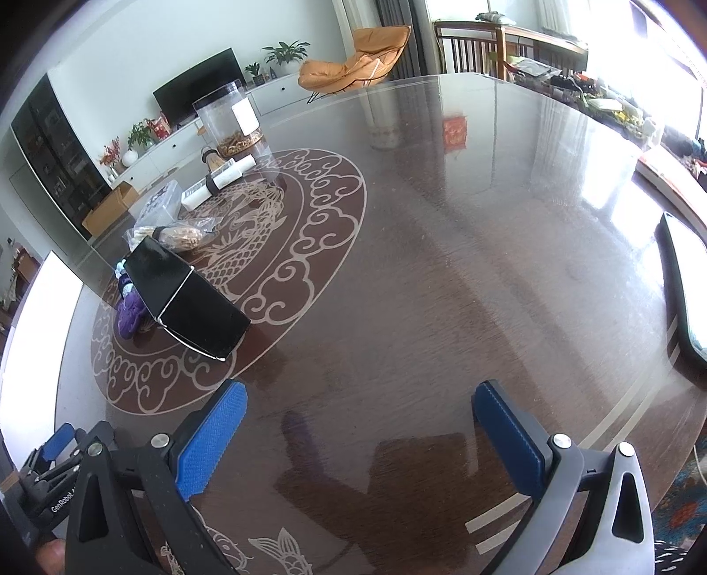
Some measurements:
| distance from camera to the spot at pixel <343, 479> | 4.1 in |
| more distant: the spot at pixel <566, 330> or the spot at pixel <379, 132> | the spot at pixel <379, 132> |
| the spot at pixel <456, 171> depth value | 8.1 in |
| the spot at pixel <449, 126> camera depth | 10.4 in |
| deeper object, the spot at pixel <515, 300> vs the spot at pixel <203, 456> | the spot at pixel <515, 300> |
